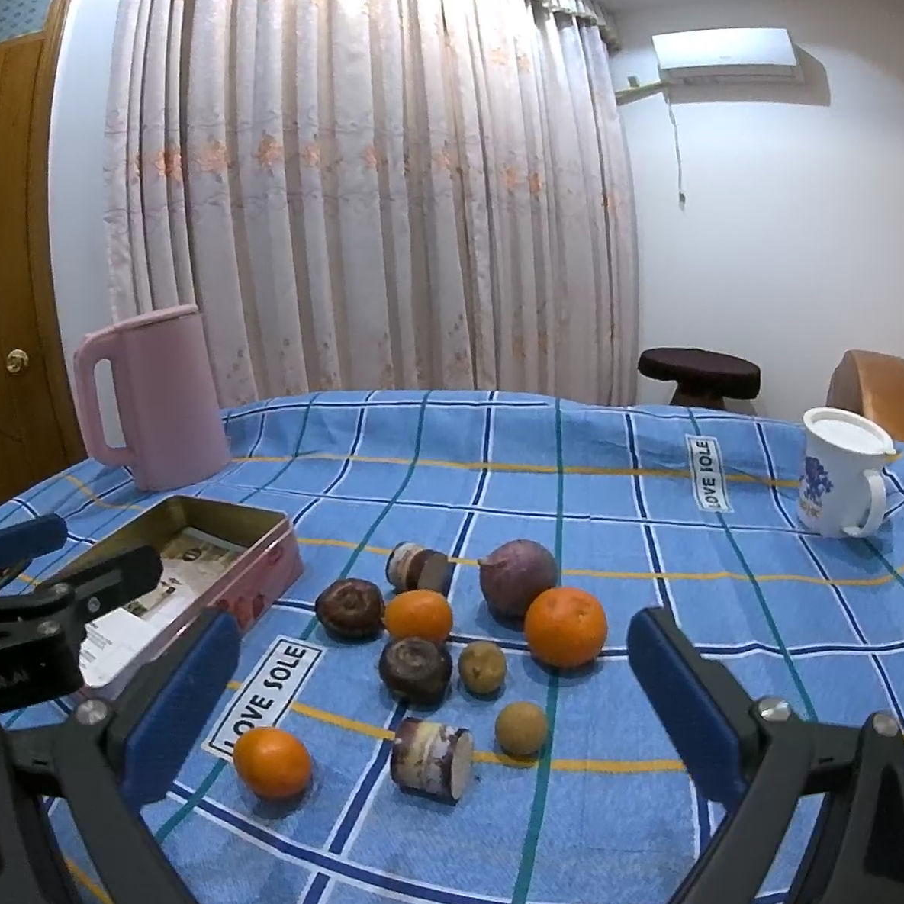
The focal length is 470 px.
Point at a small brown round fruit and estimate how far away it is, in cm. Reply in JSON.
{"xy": [480, 664], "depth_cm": 22.7}
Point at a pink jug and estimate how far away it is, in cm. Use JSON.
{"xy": [175, 440], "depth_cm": 50.2}
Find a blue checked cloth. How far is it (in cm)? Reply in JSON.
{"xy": [416, 870], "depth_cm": 13.9}
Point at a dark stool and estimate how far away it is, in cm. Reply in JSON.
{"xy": [709, 378], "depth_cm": 175.2}
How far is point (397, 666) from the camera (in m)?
0.228
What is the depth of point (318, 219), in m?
1.156
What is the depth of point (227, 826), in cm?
15.4
